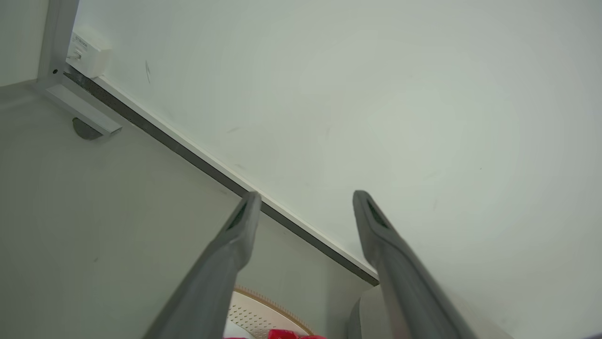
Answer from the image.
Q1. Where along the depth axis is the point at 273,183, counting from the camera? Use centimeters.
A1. 76.9

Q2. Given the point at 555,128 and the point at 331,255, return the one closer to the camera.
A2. point at 555,128

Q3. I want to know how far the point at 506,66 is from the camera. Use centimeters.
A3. 52.3

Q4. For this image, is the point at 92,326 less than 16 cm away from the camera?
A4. No

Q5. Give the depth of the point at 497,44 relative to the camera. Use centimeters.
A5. 50.3

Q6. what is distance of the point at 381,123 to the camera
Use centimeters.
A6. 62.7

